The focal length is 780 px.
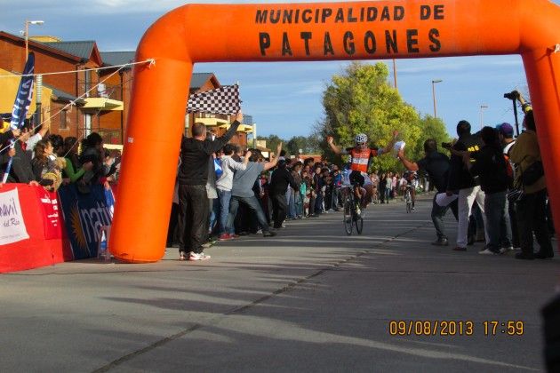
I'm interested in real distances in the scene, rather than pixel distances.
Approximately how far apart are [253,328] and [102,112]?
53.4 meters

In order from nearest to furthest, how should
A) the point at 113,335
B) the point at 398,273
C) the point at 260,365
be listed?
the point at 260,365
the point at 113,335
the point at 398,273

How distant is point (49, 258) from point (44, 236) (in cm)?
33

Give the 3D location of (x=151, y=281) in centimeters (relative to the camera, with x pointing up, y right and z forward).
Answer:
(-107, -145, 877)

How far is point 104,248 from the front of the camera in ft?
42.0

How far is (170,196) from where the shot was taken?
10914 millimetres

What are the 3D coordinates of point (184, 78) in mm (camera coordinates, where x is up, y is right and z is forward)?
(1513, -1338, 10875)

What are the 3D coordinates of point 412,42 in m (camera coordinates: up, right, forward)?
(1.94, 1.77, 10.42)

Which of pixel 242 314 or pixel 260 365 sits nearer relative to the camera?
pixel 260 365

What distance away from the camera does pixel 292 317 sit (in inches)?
251

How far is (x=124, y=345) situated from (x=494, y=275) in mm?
4924

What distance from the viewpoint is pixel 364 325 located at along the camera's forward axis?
6.00 meters

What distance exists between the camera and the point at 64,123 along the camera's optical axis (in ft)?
163

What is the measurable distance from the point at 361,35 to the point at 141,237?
405 cm

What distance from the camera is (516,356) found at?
198 inches

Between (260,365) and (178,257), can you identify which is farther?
(178,257)

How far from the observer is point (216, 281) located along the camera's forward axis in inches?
337

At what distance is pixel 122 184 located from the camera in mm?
10781

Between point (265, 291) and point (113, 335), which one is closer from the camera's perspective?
point (113, 335)

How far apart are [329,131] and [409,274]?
187 feet

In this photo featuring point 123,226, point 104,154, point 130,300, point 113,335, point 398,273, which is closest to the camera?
point 113,335

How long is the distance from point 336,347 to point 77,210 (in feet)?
25.0

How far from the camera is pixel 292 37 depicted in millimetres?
10633
